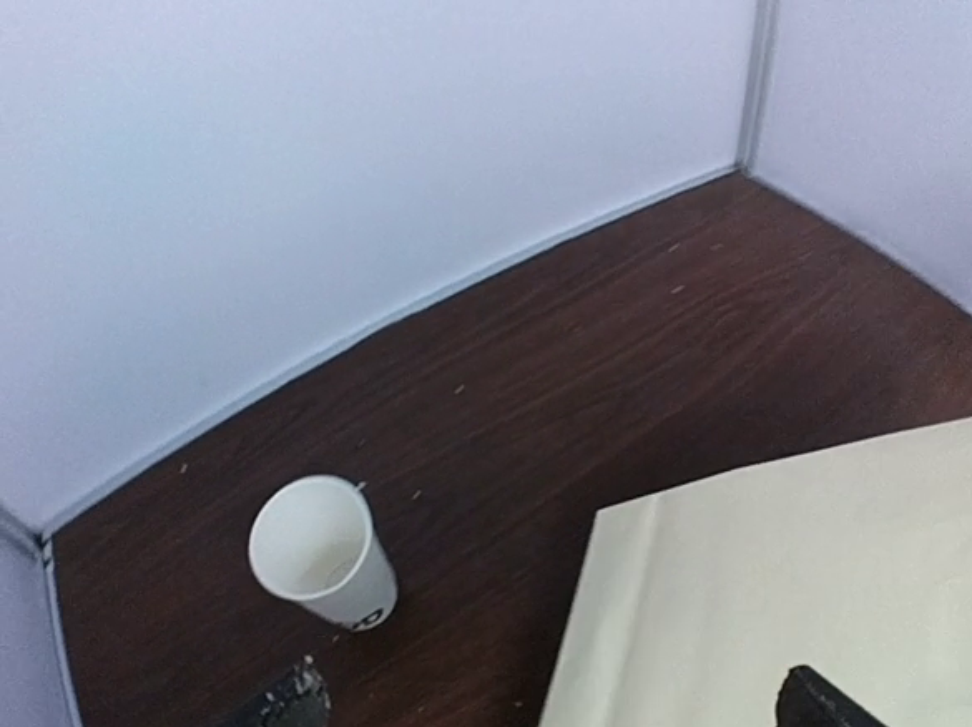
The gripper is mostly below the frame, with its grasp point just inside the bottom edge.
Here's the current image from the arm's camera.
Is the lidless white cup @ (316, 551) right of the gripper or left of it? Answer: left
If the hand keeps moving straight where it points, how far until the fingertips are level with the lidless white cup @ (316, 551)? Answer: about 9.9 in
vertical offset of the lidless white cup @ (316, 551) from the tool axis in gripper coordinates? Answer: down 6.7 in
